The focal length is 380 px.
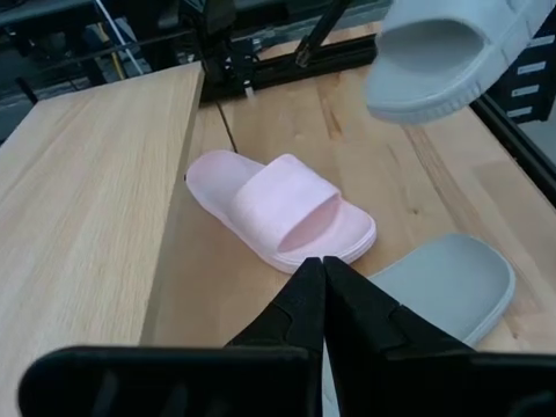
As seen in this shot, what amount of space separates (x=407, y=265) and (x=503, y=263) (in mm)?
72

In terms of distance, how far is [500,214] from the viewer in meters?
0.36

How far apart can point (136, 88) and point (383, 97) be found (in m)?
0.27

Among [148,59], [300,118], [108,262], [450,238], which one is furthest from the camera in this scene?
[148,59]

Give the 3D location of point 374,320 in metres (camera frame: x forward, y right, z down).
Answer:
(0.067, 0.017, 0.020)

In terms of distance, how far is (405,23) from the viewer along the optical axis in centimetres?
24.6

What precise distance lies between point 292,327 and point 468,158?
43.5 cm

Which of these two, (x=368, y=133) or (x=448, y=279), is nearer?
(x=448, y=279)

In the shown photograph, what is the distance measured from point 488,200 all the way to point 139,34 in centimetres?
87.2

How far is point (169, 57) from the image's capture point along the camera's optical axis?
3.104 feet

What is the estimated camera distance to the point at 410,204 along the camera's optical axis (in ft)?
1.31

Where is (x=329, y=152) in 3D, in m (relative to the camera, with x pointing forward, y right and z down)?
(0.495, 0.068, -0.074)

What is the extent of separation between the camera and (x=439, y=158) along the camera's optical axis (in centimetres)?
44.2

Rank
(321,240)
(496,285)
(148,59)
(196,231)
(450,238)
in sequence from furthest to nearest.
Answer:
(148,59)
(196,231)
(321,240)
(450,238)
(496,285)

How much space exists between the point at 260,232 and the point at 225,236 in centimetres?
7.7

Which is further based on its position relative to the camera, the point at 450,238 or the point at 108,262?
the point at 450,238

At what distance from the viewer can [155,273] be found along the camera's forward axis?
0.21m

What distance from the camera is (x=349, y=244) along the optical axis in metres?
0.35

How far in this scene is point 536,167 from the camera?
1.278ft

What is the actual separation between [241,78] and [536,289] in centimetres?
52.4

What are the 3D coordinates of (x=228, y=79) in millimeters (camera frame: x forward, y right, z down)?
(642, -84, -220)

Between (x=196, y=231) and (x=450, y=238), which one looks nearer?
(x=450, y=238)

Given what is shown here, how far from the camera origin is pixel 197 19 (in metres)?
0.55
